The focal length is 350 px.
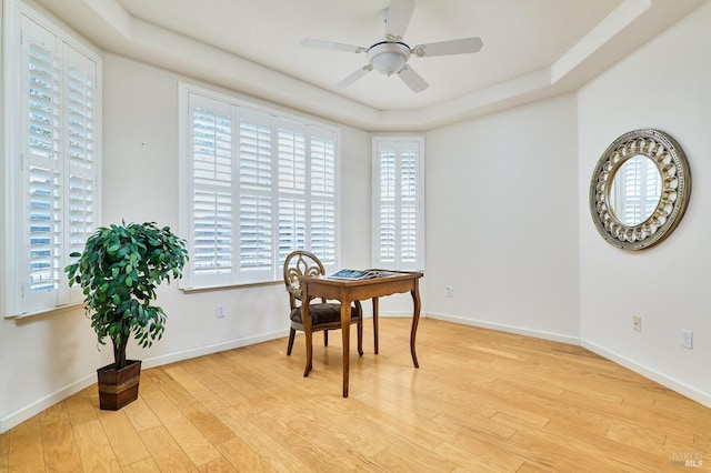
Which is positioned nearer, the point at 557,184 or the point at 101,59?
the point at 101,59

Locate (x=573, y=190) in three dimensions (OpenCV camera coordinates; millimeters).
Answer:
(2229, -471, 3590)

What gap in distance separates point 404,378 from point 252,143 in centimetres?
264

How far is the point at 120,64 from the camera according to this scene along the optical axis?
2828mm

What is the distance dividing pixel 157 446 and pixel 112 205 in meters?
1.87

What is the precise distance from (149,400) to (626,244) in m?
3.78

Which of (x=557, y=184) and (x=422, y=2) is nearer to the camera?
(x=422, y=2)

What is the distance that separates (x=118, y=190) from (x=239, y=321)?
1.58 meters

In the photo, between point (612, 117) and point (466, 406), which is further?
point (612, 117)

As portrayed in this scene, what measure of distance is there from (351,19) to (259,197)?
1.85 metres

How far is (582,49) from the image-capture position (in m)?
2.95

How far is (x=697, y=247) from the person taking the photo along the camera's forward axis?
235 cm

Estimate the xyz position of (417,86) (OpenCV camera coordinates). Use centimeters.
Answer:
(50, -122, 284)

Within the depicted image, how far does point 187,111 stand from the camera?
316 centimetres

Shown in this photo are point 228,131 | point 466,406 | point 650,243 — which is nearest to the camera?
point 466,406

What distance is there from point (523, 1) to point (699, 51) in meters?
1.18

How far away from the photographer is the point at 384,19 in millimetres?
2611

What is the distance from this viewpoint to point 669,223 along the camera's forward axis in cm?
251

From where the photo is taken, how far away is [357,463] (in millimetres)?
1683

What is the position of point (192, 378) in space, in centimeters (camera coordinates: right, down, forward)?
(-126, 110, 272)

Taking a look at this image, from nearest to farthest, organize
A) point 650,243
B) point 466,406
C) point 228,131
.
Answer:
point 466,406
point 650,243
point 228,131

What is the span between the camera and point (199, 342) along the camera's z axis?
3229 millimetres

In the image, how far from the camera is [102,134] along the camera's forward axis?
2.72m
